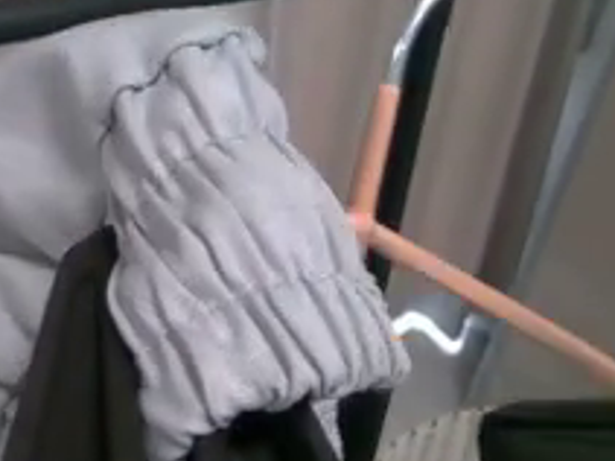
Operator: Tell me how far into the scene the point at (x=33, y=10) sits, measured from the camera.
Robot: 18.7 inches
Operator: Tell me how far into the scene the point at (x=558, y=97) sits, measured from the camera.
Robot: 68.5 inches
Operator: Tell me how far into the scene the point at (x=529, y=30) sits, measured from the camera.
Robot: 66.2 inches
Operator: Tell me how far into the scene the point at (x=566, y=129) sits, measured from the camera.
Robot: 69.9 inches
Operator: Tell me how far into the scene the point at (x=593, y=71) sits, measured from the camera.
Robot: 67.6 inches
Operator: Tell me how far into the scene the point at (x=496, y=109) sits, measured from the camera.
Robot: 70.2 inches
